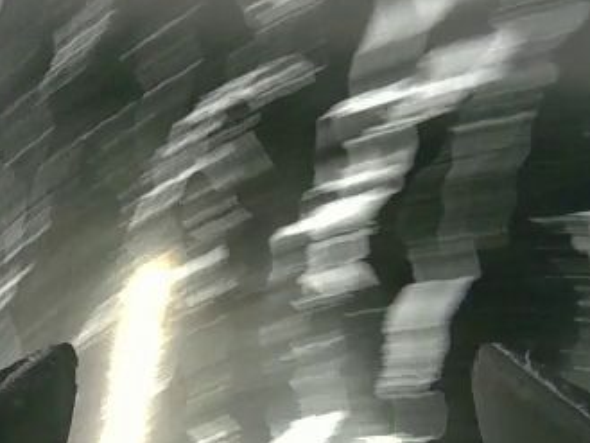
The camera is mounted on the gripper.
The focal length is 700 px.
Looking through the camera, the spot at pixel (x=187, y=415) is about 0.289 metres away.
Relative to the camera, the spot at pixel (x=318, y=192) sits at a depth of 0.277 metres.
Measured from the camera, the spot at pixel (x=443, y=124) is 0.268 metres away.
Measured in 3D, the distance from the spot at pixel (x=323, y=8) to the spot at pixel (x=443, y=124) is 0.064 metres.
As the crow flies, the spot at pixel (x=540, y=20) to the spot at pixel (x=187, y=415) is 0.206 metres.
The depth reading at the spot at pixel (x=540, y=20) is 0.261 metres.
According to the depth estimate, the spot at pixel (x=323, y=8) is 0.276 metres from the camera.
